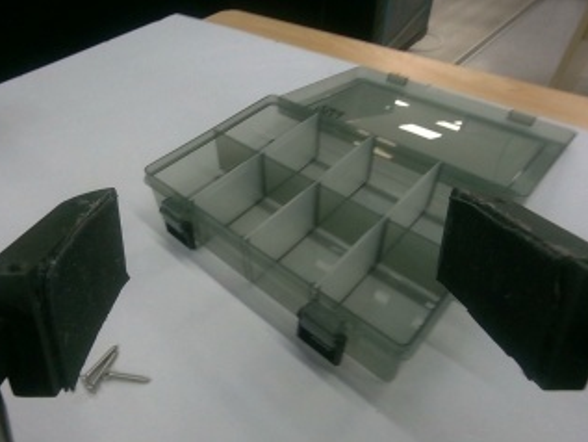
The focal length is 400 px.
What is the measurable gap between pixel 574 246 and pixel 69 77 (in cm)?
54.1

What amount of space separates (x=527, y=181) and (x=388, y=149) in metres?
0.10

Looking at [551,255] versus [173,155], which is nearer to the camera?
[551,255]

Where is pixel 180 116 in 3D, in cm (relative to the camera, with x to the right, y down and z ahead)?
(-11.3, -10.4, 39.1)

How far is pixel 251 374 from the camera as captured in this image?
0.683 feet

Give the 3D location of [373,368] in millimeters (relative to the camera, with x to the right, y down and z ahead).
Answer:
(39, 73, 204)

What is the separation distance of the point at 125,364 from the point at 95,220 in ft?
0.53

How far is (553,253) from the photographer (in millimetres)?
74

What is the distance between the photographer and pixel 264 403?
19.7cm

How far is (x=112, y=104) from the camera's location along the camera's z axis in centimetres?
41.2

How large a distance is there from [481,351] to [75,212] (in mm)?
211

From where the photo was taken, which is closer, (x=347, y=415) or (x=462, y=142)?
(x=347, y=415)

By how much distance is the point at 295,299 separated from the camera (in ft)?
0.70

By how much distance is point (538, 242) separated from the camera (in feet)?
0.26

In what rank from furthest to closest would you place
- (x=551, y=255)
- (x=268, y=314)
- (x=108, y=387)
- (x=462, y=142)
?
(x=462, y=142) → (x=268, y=314) → (x=108, y=387) → (x=551, y=255)

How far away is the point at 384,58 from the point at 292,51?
11.6cm

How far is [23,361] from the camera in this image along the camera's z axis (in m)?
0.06

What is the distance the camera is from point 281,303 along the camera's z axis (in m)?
0.23

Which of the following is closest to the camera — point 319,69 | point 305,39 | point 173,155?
point 173,155

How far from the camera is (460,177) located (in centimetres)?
26.5

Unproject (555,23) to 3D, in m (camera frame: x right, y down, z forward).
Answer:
(1.392, -1.060, 2.299)

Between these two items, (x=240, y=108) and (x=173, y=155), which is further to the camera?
(x=240, y=108)

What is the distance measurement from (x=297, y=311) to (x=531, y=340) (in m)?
0.13
